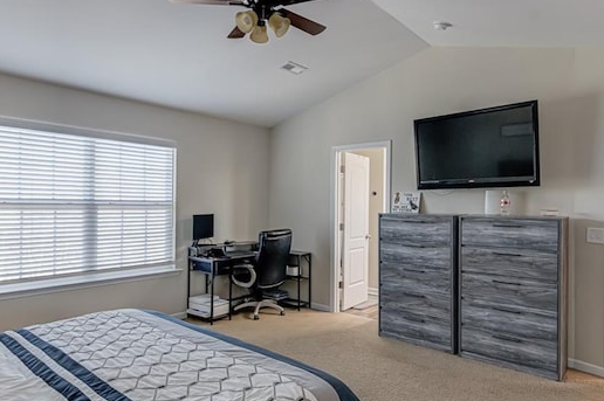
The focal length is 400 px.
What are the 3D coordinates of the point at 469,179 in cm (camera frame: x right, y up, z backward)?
(160, 20, -384)

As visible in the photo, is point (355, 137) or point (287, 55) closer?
point (287, 55)

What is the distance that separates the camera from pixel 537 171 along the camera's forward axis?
11.1 feet

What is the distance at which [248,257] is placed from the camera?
16.3 ft

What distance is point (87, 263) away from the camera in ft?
13.6

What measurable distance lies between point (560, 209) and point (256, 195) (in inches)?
146

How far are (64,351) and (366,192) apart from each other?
4565 mm

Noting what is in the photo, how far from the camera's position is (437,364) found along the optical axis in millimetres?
3505

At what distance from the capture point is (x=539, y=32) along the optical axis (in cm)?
323

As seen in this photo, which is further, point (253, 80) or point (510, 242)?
point (253, 80)

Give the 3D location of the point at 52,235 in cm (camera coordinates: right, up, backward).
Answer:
(-239, -34, -386)

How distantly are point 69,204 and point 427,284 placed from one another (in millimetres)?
3598

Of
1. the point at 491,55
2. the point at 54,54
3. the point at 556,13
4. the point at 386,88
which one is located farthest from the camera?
the point at 386,88

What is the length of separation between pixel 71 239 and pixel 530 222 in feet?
13.9

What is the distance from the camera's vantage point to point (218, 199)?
5.30 meters

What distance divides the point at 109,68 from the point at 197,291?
276 centimetres

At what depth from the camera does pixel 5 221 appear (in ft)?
11.7

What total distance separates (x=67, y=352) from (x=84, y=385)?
430 millimetres

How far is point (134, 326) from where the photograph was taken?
92.2 inches

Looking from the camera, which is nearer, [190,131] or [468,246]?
[468,246]

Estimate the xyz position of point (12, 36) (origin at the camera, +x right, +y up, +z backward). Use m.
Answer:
(-2.15, 1.22, -3.03)

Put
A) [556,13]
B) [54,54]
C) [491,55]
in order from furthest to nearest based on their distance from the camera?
[491,55], [54,54], [556,13]

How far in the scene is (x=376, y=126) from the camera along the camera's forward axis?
482 cm
